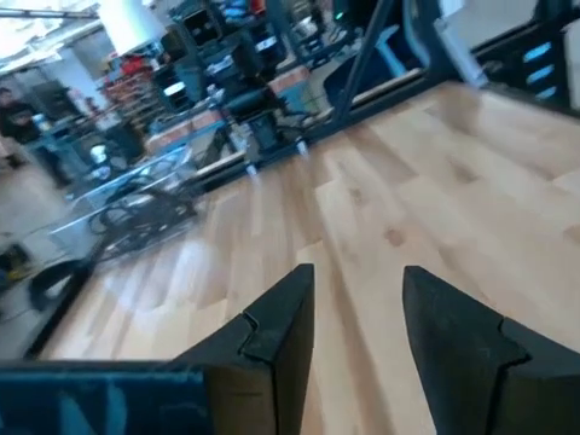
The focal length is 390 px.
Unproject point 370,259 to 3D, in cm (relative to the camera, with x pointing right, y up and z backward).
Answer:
(8.0, -4.1, -38.1)

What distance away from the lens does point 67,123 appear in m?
3.923

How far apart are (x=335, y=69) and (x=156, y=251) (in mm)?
1773

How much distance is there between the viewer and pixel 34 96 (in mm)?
3827

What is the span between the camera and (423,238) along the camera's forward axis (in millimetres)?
370

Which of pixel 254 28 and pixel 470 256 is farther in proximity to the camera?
pixel 254 28

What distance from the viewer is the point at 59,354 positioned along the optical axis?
512mm

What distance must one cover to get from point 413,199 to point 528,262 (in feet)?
0.529

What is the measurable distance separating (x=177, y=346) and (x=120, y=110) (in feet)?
13.363

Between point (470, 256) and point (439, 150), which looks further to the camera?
point (439, 150)

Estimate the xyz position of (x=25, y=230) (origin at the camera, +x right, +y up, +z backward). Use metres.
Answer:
(-2.487, -0.121, -3.916)

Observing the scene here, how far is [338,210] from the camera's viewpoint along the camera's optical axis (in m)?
0.488

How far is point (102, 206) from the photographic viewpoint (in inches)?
26.73

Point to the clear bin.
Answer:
(143, 218)

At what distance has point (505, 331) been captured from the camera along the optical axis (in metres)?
0.064

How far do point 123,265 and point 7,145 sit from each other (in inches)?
160.01

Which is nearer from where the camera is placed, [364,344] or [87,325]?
[364,344]

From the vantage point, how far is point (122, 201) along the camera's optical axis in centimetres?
66.8
